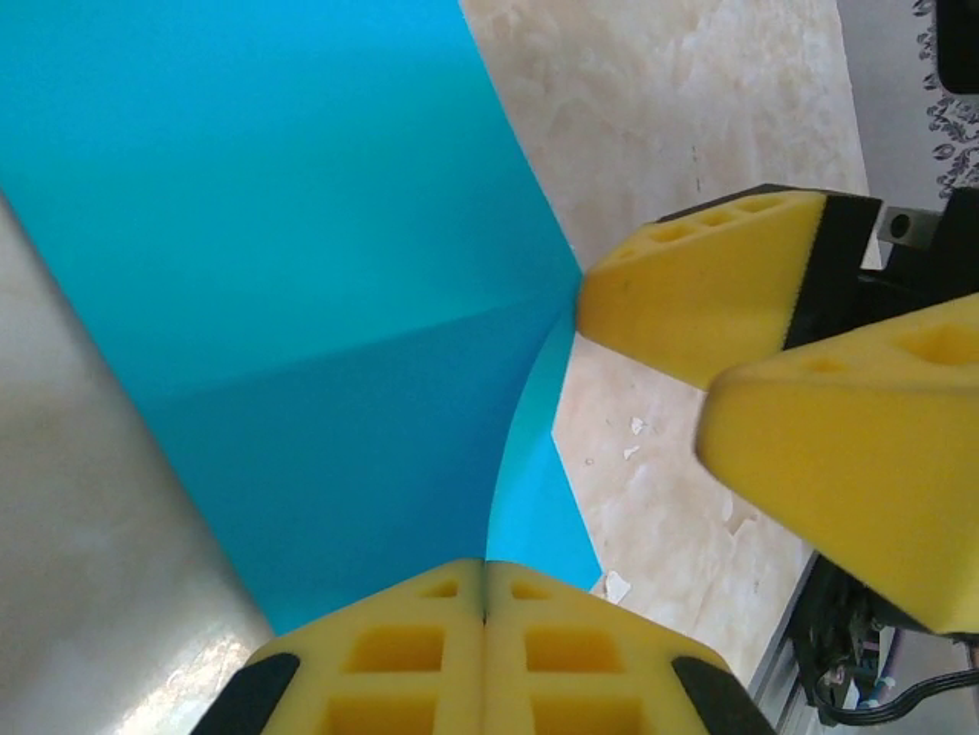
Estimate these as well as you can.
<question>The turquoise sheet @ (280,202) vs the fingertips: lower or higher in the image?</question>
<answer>Higher.</answer>
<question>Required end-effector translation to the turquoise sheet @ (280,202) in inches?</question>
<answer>Left: 1.7 inches / up: 1.9 inches / forward: 2.2 inches.</answer>
